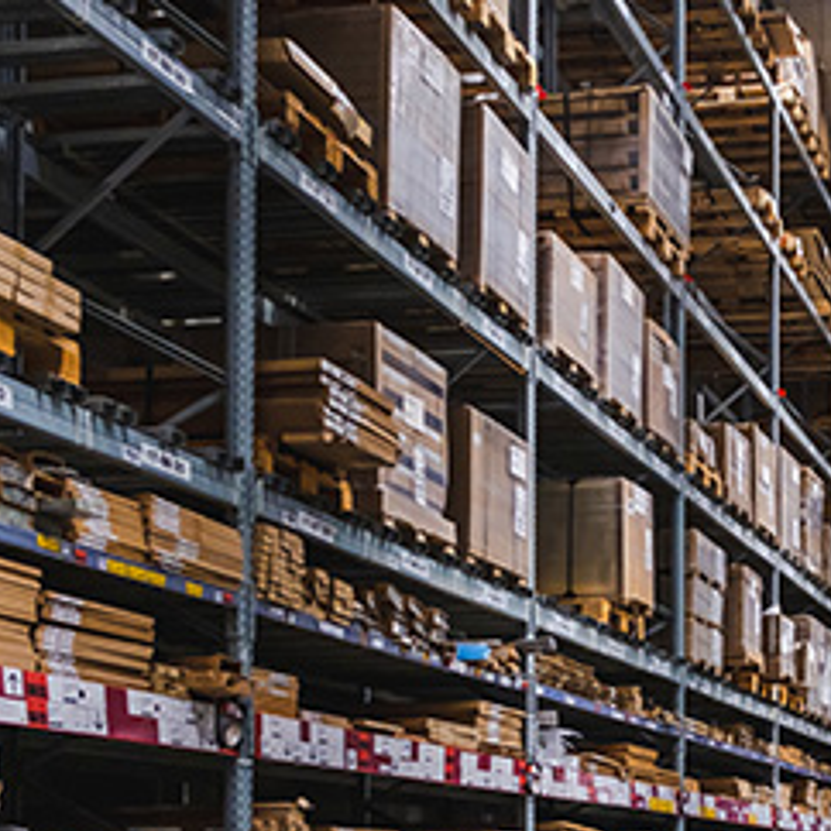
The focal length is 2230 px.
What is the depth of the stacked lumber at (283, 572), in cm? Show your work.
Opposite edges: (280, 528), (280, 606)
Physical span ≈ 29.3 cm
Span in pixels = 606 - 528 = 78 px
Distance from the camera = focal length · physical span / span in pixels = 2230 · 29.3 / 78 = 837.7 cm
